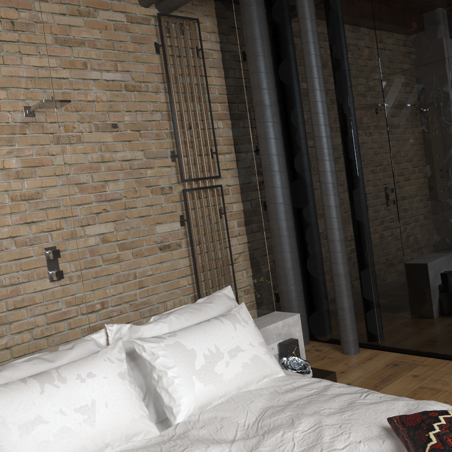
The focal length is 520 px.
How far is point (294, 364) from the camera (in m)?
2.952
